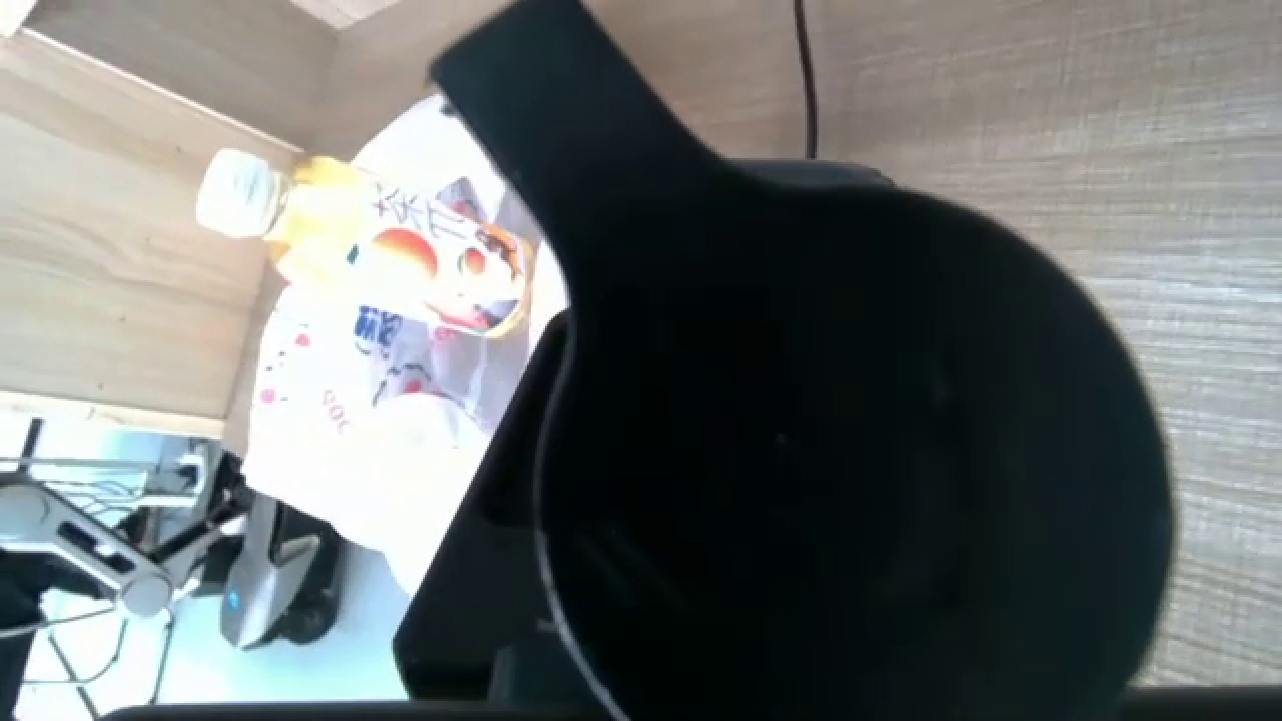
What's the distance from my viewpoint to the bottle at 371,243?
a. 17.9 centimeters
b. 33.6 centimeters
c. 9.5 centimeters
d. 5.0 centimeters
b.
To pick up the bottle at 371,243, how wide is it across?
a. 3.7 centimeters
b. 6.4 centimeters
b.
